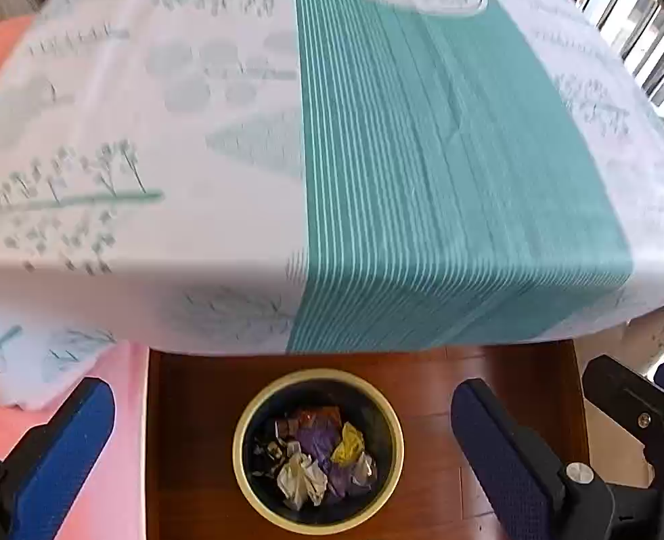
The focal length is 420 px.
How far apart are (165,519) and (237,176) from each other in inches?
28.81

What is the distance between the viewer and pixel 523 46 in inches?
13.15

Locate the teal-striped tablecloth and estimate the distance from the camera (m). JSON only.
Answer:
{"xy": [415, 134], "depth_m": 0.252}

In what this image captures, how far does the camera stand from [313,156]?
0.230 meters

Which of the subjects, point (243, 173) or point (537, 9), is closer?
point (243, 173)

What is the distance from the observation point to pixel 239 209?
209 mm

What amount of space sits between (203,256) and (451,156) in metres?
0.161

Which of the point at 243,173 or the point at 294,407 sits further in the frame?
the point at 294,407

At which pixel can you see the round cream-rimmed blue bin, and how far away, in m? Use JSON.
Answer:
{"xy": [243, 469], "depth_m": 0.519}

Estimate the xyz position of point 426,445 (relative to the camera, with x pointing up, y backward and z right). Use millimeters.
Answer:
(-366, -813, 208)

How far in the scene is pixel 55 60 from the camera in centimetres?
23.9

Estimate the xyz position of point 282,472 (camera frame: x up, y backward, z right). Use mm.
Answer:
(-323, -608, -71)

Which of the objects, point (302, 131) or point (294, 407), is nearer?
point (302, 131)

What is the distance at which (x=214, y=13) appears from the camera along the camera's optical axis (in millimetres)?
281

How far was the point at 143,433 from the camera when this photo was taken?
0.436 m

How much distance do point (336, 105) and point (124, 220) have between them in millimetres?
146

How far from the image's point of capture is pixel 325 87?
0.256m

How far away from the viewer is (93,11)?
0.271m

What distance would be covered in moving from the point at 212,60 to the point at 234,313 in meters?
0.174
